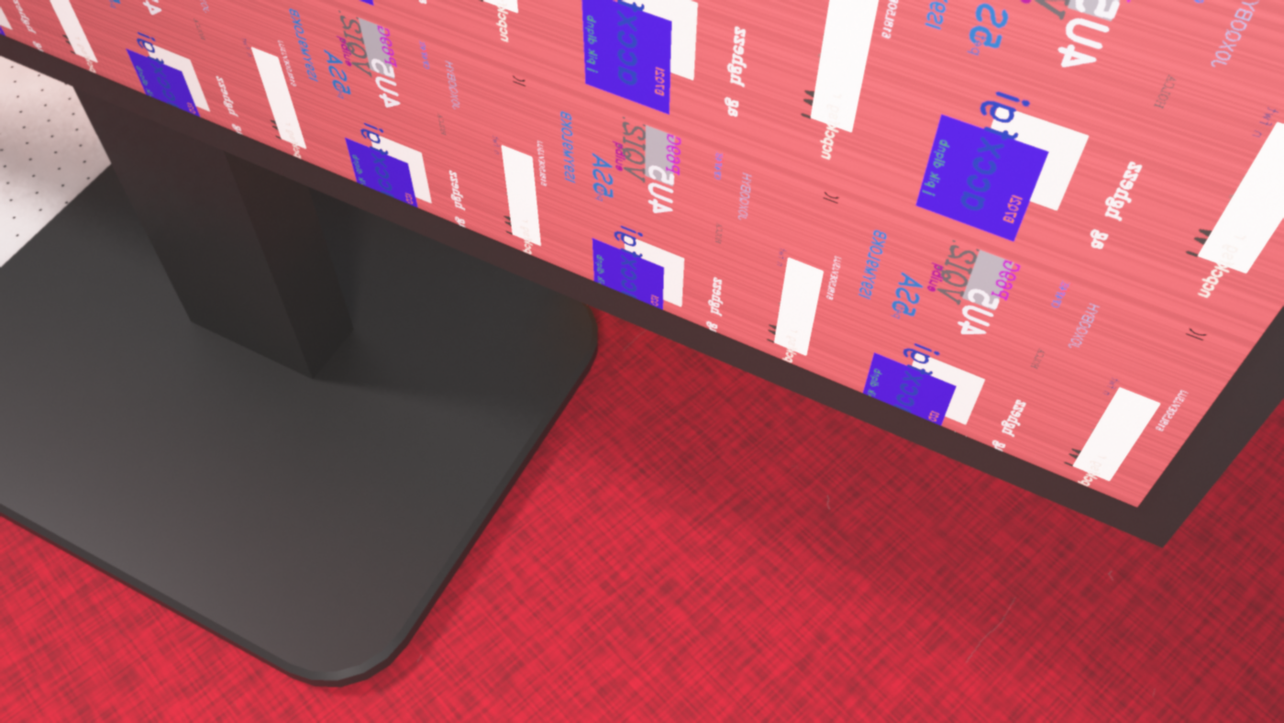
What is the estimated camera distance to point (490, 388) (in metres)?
0.427

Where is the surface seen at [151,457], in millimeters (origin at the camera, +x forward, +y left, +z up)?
(410, 167, -33)

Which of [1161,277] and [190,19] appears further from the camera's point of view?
[190,19]

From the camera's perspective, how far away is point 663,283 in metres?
0.265

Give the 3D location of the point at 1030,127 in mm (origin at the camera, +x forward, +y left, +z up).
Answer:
(187, -60, 36)

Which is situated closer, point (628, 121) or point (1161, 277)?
point (1161, 277)

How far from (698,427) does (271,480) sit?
148 mm

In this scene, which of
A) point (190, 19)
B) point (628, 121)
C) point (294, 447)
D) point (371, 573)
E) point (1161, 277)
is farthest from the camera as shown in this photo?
point (294, 447)

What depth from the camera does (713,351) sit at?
0.277m

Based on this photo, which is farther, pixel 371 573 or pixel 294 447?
pixel 294 447

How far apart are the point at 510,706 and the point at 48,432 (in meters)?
0.188

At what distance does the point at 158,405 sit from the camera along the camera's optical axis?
0.423 meters

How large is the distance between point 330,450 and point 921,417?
8.99 inches

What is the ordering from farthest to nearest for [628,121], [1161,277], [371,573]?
[371,573], [628,121], [1161,277]

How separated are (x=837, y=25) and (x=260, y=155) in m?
0.174

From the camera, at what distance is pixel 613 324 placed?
0.456 m

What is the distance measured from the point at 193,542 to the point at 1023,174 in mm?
300

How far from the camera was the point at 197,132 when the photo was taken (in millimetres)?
315

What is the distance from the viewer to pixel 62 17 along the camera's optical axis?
0.303 meters

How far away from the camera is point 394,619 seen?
377 mm

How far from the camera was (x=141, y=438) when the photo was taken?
415mm

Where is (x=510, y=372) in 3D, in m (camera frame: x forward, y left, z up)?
(0.431, 0.047, -0.004)

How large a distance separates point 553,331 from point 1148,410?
25.4 cm
